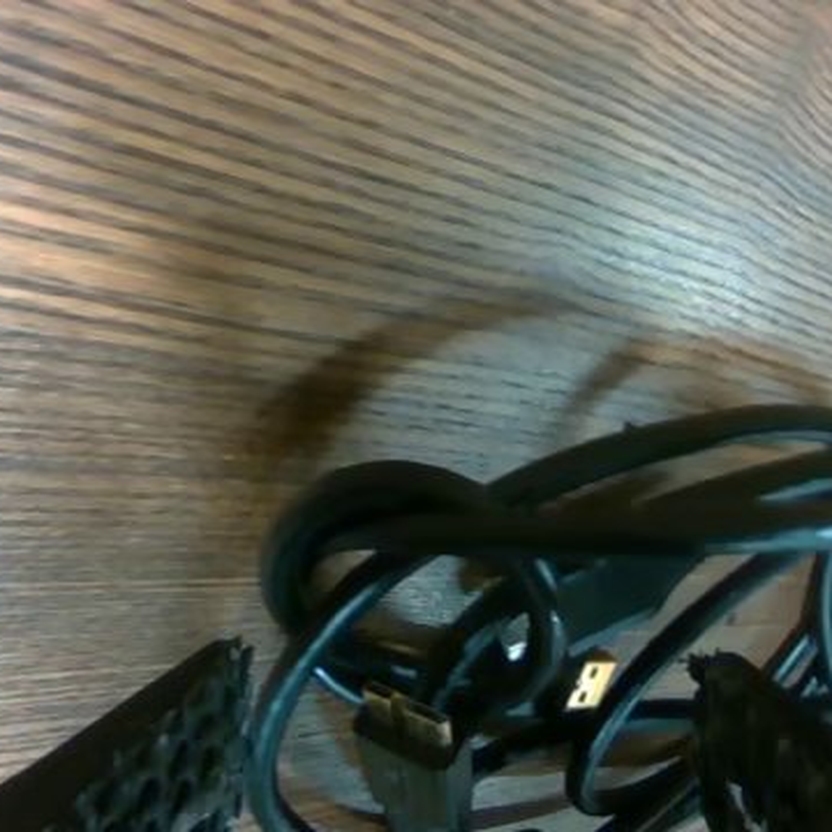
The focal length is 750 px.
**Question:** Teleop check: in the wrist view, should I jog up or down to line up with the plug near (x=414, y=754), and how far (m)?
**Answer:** Viewed through the wrist-mounted camera, the plug near (x=414, y=754) is displaced vertically from the gripper's boresight by 0.023m down.

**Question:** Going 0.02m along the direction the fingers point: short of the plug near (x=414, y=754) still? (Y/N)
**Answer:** N

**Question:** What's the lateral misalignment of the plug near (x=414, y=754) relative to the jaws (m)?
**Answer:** The off-center distance of the plug near (x=414, y=754) from the gripper centerline is 0.010m left.

